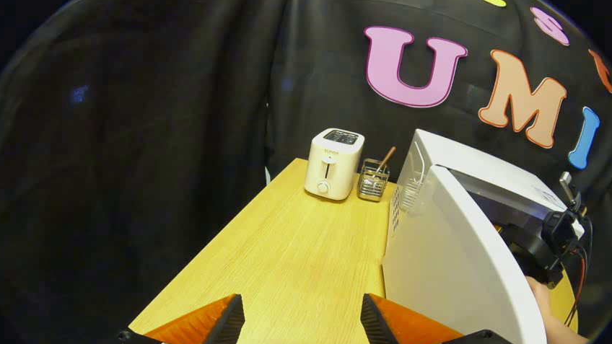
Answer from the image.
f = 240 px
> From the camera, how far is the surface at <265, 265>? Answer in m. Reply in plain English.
From where the picture was taken, the surface at <265, 265> is about 0.356 m away.
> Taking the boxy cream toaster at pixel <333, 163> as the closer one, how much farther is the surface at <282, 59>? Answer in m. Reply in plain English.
From the viewpoint, the surface at <282, 59> is farther than the boxy cream toaster at pixel <333, 163> by approximately 0.162 m.
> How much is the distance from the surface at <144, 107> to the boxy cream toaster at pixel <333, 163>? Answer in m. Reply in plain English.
The surface at <144, 107> and the boxy cream toaster at pixel <333, 163> are 0.446 m apart.
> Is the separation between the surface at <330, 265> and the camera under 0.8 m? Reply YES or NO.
YES
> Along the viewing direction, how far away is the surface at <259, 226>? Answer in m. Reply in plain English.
The image puts the surface at <259, 226> at a depth of 0.451 m.
